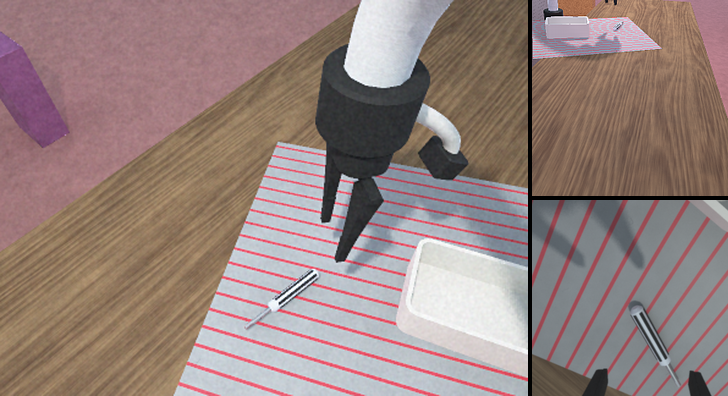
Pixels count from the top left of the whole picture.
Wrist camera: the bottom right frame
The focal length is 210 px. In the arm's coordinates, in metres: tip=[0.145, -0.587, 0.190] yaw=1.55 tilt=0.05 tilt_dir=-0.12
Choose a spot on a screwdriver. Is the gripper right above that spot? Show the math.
Screwdriver: pixel (653, 339)
Spot straight below the gripper: (651, 299)
Error right in the image ≈ 0.003 m
Error up in the image ≈ -0.039 m
Image right, in the arm's axes = (cos(yaw), sin(yaw)) = (cos(1.55), sin(1.55)) = (0.021, 1.000)
Image up, in the arm's axes = (-sin(yaw), cos(yaw)) = (-1.000, 0.021)
Move = error right × image right + error up × image up = 0.003 × (0.021, 1.000) + (-0.039) × (-1.000, 0.021) = (0.039, 0.002) m
Goal = tip + move = (0.145, -0.587) + (0.039, 0.002) = (0.184, -0.585) m
Distance to move = √(0.039² + 0.002²) = 0.039 m
Lined up (within 0.02 m)? 0.039 ≥ 0.02, so no
